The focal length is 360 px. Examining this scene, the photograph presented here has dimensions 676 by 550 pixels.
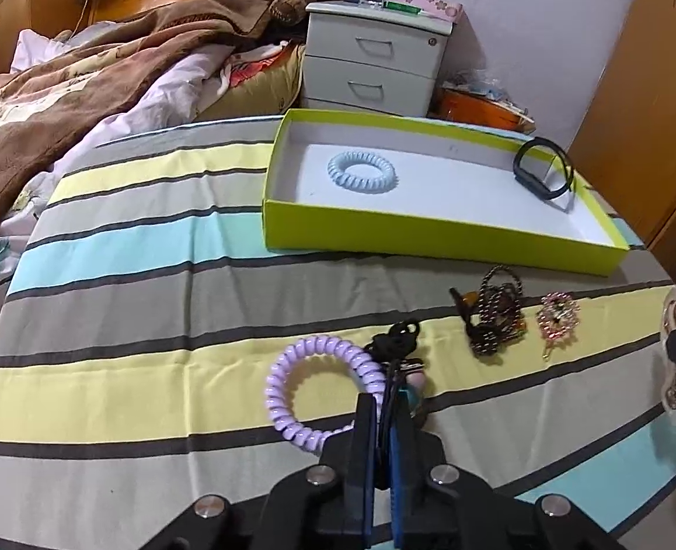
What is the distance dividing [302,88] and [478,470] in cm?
109.6

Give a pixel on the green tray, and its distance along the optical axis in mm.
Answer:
[431, 244], 219 mm

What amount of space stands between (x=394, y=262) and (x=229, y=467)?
5.91 inches

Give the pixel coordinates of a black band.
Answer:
(546, 168)

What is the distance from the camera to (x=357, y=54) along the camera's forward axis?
2.886 feet

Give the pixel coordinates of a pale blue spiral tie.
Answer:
(362,172)

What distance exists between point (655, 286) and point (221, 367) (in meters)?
0.369

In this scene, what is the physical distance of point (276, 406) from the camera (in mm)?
145

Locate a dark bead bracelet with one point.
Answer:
(494,318)

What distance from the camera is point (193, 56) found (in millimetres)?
640

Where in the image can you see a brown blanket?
(34, 142)

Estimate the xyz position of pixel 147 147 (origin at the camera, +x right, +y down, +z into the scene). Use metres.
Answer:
(-0.188, -0.127, 0.301)

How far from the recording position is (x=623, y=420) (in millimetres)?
153

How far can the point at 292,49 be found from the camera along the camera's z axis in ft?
3.068

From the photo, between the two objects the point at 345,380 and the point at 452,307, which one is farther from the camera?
the point at 452,307

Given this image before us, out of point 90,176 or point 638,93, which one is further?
point 638,93

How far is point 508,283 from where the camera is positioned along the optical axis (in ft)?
0.704

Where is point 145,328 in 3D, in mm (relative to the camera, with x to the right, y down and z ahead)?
(-103, 25, 170)

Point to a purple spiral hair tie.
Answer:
(309, 393)

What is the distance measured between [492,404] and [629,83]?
1237mm

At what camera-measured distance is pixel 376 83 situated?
36.65 inches

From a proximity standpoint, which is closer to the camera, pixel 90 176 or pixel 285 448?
pixel 285 448

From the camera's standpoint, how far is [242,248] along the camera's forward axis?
0.708 ft
